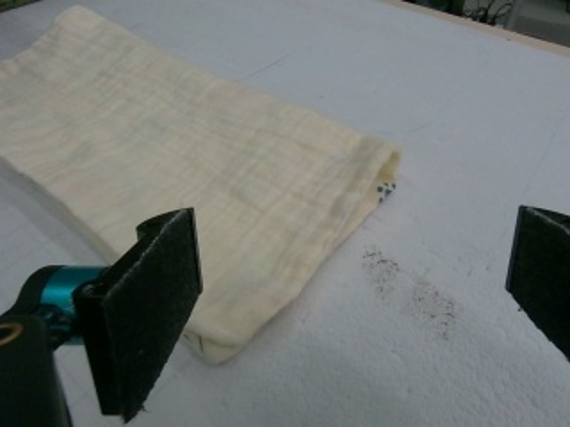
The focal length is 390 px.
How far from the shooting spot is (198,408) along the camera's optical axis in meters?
0.14

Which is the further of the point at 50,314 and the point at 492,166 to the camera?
the point at 492,166

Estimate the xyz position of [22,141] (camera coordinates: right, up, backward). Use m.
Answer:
(-0.161, 0.045, -0.250)

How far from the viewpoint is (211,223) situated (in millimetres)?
199

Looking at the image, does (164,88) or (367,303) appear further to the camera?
(164,88)

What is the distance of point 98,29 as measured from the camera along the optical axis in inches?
12.47

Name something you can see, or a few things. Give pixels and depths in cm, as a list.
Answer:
- cloth [168, 150]: 24.0 cm

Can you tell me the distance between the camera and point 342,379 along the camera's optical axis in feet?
0.47

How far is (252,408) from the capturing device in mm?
139

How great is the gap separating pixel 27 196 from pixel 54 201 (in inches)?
0.65

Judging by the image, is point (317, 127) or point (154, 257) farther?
point (317, 127)

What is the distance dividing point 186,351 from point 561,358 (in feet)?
0.49

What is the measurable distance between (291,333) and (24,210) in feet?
0.51

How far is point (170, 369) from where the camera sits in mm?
150

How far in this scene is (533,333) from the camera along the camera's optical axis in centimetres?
15.3

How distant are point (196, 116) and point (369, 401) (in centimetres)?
20.2

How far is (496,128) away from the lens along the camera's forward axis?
0.25 m

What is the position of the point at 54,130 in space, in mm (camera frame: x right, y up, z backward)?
(-146, 53, -256)
